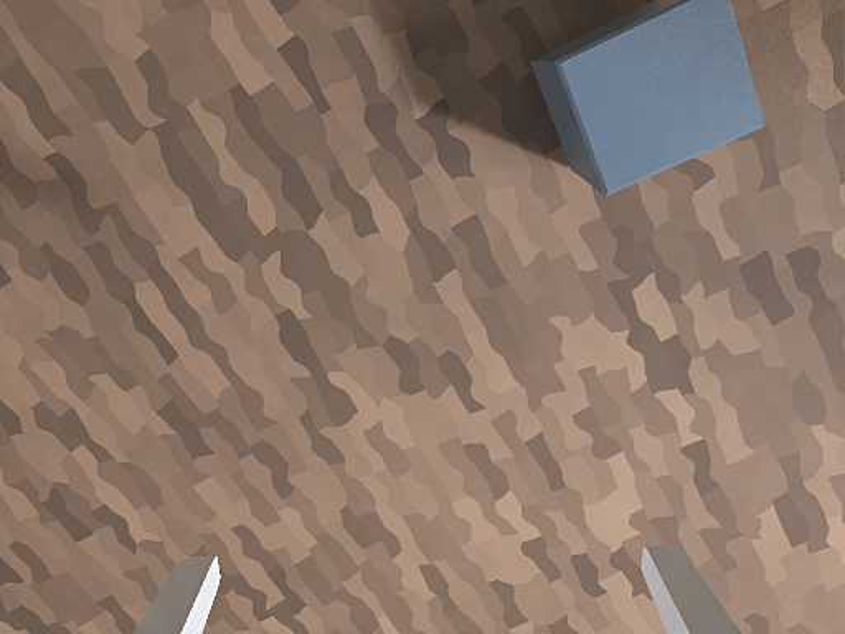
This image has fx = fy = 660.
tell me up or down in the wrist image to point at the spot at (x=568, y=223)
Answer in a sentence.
As shown by the wrist cam, the gripper reaches the spot at (x=568, y=223) in aim by moving up.
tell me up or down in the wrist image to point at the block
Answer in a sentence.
As shown by the wrist cam, the gripper reaches the block in aim by moving up.
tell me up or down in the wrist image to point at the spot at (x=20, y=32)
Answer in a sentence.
As shown by the wrist cam, the gripper reaches the spot at (x=20, y=32) in aim by moving up.
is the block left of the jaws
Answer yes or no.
No
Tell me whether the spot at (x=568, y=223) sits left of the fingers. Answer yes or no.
No
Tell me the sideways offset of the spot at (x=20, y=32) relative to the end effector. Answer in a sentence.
Laterally, the spot at (x=20, y=32) lies away from the gripper tips by 138 mm left.
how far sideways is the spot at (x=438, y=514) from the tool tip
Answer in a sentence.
The TCP must translate sideways to align with the spot at (x=438, y=514), by 6 mm right.
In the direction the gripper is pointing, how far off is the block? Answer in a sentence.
The remaining forward travel before the fingers are even with the block is 79 mm.
